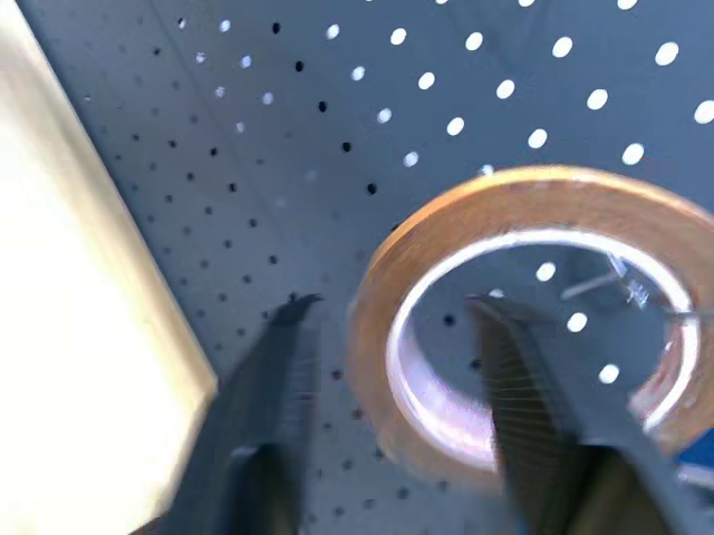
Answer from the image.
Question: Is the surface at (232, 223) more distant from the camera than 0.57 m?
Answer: No

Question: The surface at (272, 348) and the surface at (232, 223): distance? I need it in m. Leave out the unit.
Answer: 0.167

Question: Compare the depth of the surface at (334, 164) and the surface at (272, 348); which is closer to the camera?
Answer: surface at (272, 348)

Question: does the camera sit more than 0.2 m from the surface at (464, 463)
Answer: No

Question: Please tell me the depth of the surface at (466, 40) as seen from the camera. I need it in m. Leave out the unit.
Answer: 0.151

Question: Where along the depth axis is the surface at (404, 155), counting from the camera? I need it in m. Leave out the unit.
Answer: 0.169

